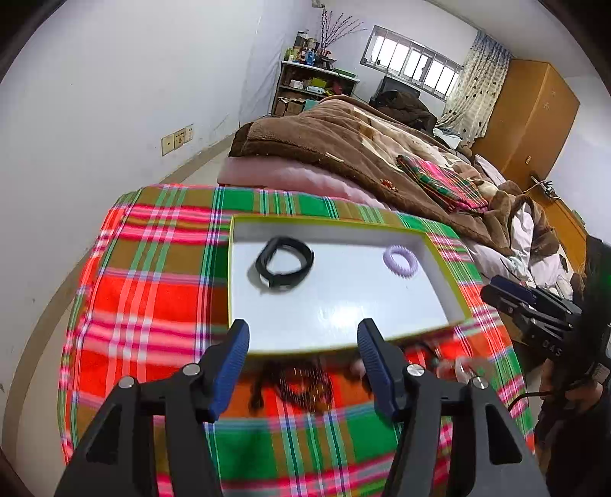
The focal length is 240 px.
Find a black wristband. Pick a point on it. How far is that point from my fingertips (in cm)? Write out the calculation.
Where the fingertips would meet: at (301, 324), depth ≈ 13.1 cm
Black wristband: at (281, 278), depth ≈ 22.6 cm
Ahead = object depth − fingertip depth = 22.6 − 13.1 = 9.5 cm
Right of the fingertips ≈ -2.0 cm
Down from the fingertips ≈ -2.0 cm
Straight-line distance = √(ahead² + right² + down²) = √(9.5² + (-2.0)² + (-2.0)²) = 9.9 cm
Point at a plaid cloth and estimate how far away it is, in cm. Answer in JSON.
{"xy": [453, 192], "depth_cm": 59.4}
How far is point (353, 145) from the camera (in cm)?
57.8
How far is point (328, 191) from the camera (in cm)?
45.3
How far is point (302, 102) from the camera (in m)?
1.840
